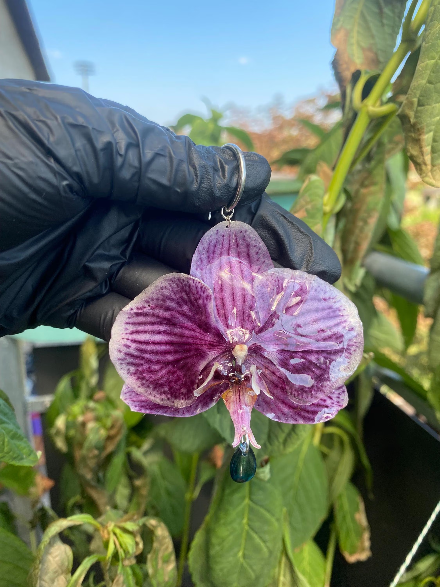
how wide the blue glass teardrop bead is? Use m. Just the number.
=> 0.009
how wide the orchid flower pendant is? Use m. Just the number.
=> 0.082
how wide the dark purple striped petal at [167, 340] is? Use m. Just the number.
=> 0.042
